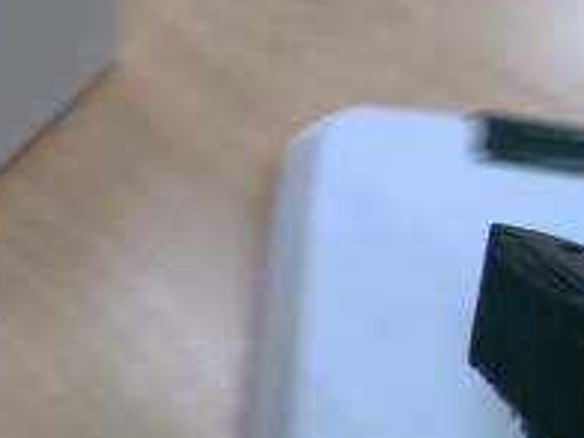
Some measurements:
<question>What's the range from the camera to the point at (156, 314)? In centimeters, please. Round it.</question>
<answer>20</answer>
<question>What distance separates the point at (216, 13) from the camera? In centimeters, please. Round it.</question>
<answer>26</answer>
<question>Tell me by how much the point at (183, 1) is farther from the camera than the point at (13, 153). In centimeters, please. Round it.</question>
<answer>5</answer>
